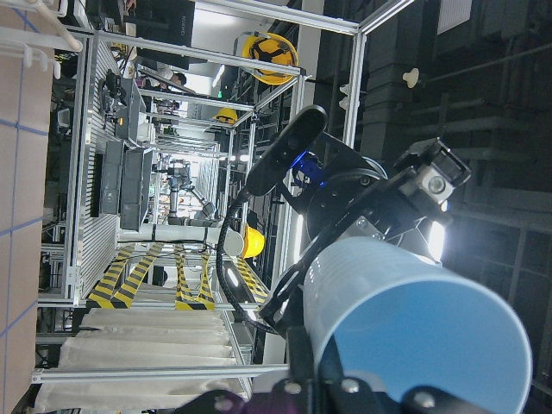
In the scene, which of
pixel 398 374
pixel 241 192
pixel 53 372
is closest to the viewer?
pixel 398 374

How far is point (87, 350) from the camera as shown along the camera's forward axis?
7.564ft

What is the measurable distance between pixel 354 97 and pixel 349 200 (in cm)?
126.6

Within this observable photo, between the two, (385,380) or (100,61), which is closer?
(385,380)

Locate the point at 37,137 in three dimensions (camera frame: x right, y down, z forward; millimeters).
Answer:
(-656, -194, 1088)

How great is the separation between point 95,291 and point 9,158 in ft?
4.038

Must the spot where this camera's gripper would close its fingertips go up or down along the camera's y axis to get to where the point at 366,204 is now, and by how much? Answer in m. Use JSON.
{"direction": "up", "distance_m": 0.060}

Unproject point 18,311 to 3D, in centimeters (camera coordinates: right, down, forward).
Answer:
(-68.9, 27.4, 105.7)

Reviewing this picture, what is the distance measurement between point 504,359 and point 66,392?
7.058 feet

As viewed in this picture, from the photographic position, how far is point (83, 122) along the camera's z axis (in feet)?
5.517

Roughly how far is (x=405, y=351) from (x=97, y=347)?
251.3 centimetres

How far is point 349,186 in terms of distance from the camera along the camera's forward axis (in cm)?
28.6

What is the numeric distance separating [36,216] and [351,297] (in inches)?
48.46

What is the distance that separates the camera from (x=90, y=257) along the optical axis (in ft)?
6.526

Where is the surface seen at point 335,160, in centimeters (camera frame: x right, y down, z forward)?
(4.2, -3.6, 29.7)

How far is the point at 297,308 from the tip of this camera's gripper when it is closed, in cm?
5.9

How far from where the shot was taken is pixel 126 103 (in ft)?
7.110

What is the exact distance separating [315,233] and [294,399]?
0.620 ft

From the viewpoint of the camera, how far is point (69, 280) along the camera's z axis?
1757 mm

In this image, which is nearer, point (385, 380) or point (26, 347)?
point (385, 380)

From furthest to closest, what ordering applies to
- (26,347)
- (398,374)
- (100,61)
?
(100,61) → (26,347) → (398,374)

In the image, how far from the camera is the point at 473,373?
167 millimetres

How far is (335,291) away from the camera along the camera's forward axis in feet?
0.478

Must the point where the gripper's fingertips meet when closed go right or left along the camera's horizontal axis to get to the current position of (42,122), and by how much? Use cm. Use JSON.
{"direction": "left", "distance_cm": 67.2}

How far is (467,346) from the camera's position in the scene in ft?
0.559

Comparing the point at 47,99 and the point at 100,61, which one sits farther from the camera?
the point at 100,61

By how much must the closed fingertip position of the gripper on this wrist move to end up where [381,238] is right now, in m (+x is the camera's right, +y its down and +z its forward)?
(0.050, -0.039, 0.084)
